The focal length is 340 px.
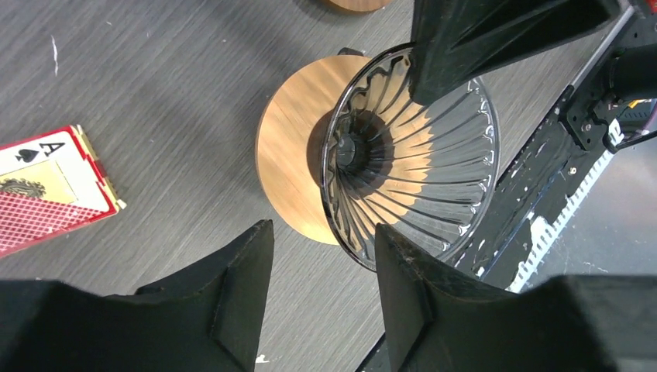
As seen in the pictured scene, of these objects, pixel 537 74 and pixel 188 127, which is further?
pixel 537 74

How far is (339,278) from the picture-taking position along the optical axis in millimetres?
331

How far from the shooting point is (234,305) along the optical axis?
84 millimetres

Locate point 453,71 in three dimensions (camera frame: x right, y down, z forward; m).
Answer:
(0.055, -0.051, 0.146)

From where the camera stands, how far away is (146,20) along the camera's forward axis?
243 millimetres

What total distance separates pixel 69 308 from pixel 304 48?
28.4 cm

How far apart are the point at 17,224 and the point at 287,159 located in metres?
0.185

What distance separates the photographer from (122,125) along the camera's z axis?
0.247 meters

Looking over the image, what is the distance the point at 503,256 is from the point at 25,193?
1.499 ft

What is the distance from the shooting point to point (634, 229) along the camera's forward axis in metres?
0.491

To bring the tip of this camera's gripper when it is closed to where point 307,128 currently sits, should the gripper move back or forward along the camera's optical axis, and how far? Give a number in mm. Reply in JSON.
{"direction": "forward", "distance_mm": 50}

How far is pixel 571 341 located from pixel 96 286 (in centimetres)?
30.8

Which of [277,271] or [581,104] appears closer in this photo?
[277,271]

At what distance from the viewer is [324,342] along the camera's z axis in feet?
1.100

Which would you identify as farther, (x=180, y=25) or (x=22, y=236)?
(x=180, y=25)

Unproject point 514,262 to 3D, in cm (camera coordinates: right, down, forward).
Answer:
(22.8, 9.1, 40.8)

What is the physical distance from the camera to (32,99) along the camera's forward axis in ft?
0.742

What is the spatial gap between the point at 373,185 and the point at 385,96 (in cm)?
5.6

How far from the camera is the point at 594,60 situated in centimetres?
41.3

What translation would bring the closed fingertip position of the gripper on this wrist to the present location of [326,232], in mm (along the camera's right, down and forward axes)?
(1, 11, 64)

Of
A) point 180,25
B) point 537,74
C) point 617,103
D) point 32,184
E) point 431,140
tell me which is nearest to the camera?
point 431,140

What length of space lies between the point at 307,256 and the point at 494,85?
0.271 metres

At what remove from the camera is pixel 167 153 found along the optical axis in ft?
0.856

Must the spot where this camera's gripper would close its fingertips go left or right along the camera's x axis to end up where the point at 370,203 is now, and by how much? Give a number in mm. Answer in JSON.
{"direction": "right", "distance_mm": 27}

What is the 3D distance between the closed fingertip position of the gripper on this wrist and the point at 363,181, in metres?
0.065

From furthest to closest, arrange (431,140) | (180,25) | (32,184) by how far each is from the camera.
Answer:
(180,25)
(32,184)
(431,140)

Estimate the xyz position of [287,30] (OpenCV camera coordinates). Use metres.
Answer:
(-0.034, -0.132, 0.279)
